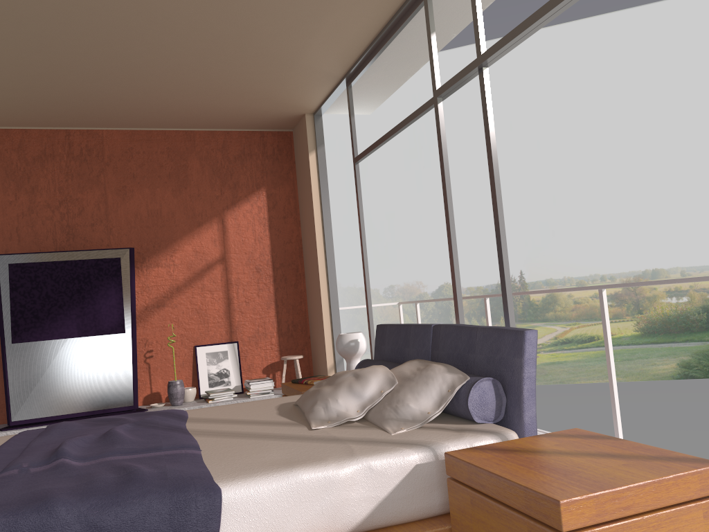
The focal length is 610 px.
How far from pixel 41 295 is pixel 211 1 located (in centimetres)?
326

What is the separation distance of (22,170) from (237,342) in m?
2.75

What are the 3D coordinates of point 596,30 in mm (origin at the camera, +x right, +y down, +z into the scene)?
(8452, -8210, 21445)

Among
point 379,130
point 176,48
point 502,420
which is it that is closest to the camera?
point 502,420

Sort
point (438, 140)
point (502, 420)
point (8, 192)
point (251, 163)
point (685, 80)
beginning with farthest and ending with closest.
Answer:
1. point (685, 80)
2. point (251, 163)
3. point (8, 192)
4. point (438, 140)
5. point (502, 420)

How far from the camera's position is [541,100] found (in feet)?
72.3

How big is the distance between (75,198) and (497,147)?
60.8 ft

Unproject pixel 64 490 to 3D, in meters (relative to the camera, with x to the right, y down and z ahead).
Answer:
(-0.92, 0.71, 1.94)

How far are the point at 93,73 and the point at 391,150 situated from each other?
19.5m

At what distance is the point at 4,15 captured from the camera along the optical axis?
3964 millimetres

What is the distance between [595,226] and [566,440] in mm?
20692

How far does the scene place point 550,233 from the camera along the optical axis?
71.5 feet

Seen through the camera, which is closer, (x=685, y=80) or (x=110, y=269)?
(x=110, y=269)

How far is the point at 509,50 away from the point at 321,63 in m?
2.30

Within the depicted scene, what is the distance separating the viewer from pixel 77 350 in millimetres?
5704

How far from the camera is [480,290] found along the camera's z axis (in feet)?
74.1

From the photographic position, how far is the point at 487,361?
272 centimetres

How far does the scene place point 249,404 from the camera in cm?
366

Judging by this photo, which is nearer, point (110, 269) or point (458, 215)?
point (110, 269)

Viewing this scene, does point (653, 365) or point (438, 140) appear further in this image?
point (653, 365)

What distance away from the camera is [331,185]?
24770 mm

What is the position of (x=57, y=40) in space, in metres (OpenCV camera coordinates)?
(-2.11, -1.60, 4.37)

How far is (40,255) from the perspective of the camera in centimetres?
573
